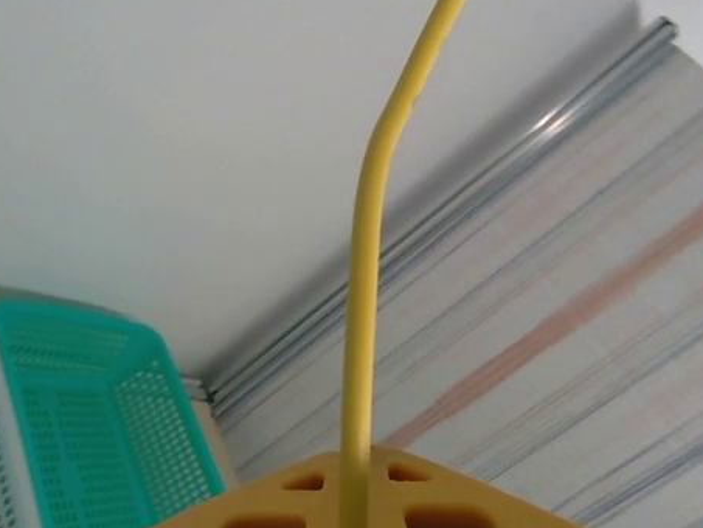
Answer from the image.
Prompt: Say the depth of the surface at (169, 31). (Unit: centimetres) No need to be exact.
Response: Around 59 centimetres.

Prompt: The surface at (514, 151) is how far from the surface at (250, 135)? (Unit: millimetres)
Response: Around 432 millimetres.

